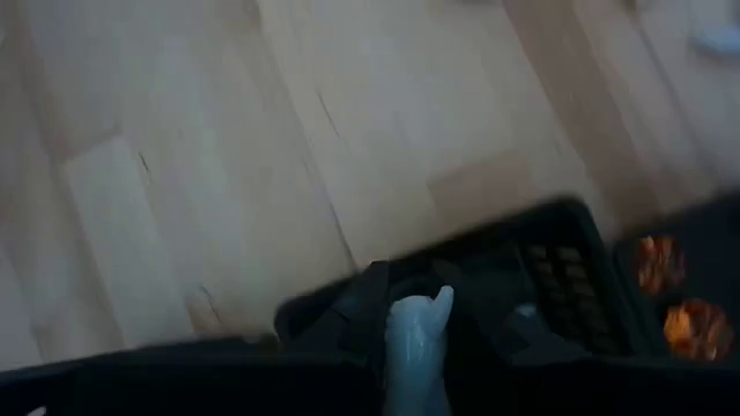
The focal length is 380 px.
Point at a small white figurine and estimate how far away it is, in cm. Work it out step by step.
Location: (420, 313)
Edge pixels: (386, 351), (445, 351)
Size in pixels = 445 − 386 = 59 px
Actual size ≈ 1.3 cm
Depth = focal length × actual size / size in pixels = 380 × 1.3 / 59 = 8.4 cm
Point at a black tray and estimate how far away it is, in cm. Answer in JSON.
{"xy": [702, 229], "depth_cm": 15.9}
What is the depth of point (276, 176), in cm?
18.6
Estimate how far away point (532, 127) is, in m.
0.17
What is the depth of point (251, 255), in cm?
18.7
